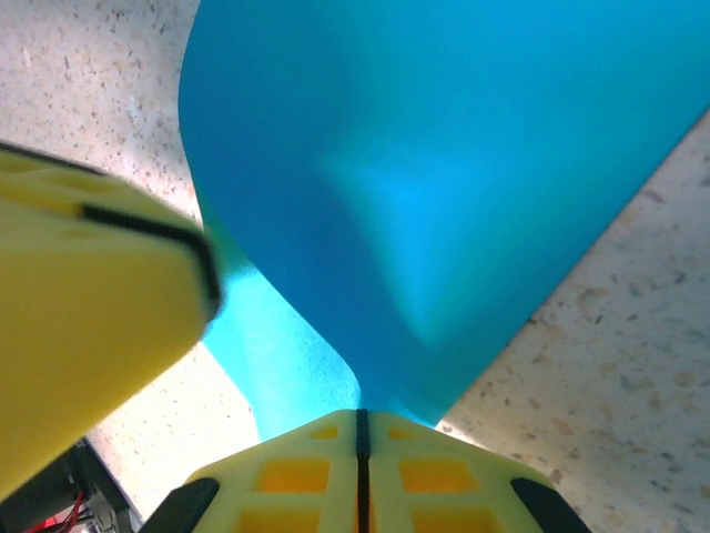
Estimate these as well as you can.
The range from the camera to the sheet at (444,167) is 3.2 inches.
The distance from the camera to the surface at (544,353) is 3.1 inches.
The photo places the surface at (537,54) at a depth of 2.6 inches.
The segment joining the surface at (628,440) and the sheet at (444,167) has a length of 2.2 inches.
Along the camera's viewing axis, the surface at (433,385) is 3.8 inches out.
The distance from the camera to the surface at (433,441) is 2.9 inches.
Relative to the camera, the surface at (416,280) sits at a depth of 3.6 inches.
